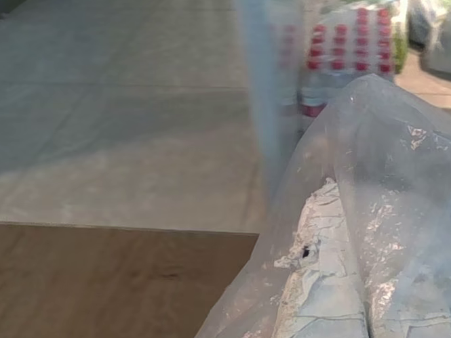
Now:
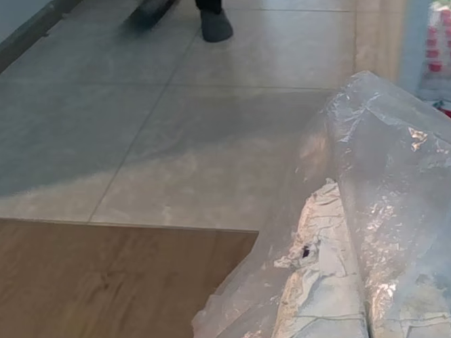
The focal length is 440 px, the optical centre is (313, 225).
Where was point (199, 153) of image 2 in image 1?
[109, 152]
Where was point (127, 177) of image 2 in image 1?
[34, 176]
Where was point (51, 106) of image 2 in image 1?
out of view
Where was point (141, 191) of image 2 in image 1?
[45, 190]
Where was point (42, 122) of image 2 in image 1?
out of view
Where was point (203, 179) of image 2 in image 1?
[108, 177]
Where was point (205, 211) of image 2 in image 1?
[104, 210]
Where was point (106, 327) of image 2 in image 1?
out of view
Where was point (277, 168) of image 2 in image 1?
[184, 166]
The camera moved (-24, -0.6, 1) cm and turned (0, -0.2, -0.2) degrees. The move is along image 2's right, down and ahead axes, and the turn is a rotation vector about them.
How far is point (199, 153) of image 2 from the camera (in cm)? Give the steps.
In image 1: (109, 152)
Lens distortion: small
Corrected for the turn = (109, 152) rotated by (0, 0.2, 0.2) degrees = (111, 151)
Shift in x = 111 - 199 = -88 px
Pixels from centre = 111 - 313 = -202 px
Depth = (focal length * move right - pixels from centre * move ahead) / shift = (440 * (-24) - (-202) * 1) / (-88) = (-10560 - (-202)) / (-88) = -10358 / (-88) = 117.7 cm
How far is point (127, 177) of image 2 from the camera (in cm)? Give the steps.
In image 1: (34, 176)
Lens distortion: small
Corrected for the turn = (34, 176) rotated by (0, 0.2, 0.2) degrees = (36, 175)
Shift in x = 36 - 127 = -91 px
Pixels from centre = 36 - 313 = -277 px
Depth = (focal length * move right - pixels from centre * move ahead) / shift = (440 * (-24) - (-277) * 1) / (-91) = (-10560 - (-277)) / (-91) = -10283 / (-91) = 113.0 cm
